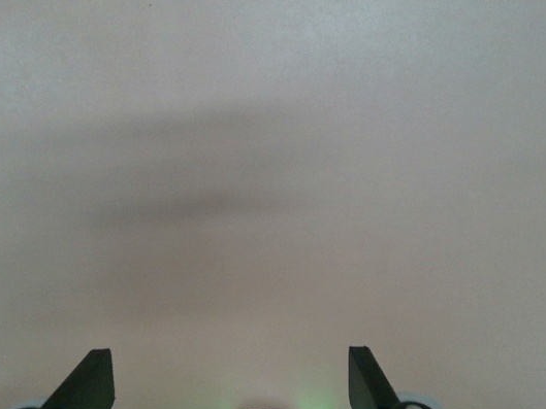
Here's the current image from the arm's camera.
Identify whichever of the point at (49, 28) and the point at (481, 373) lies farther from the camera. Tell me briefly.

Farther: the point at (481, 373)

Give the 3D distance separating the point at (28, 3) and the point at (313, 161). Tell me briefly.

Roughly 417 mm.

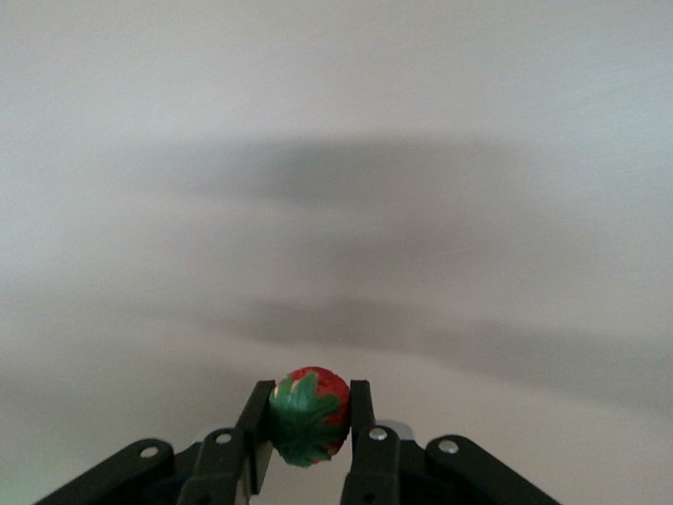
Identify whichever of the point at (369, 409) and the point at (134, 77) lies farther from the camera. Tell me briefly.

Farther: the point at (134, 77)

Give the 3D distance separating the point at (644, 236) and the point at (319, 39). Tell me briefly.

Roughly 182 mm.

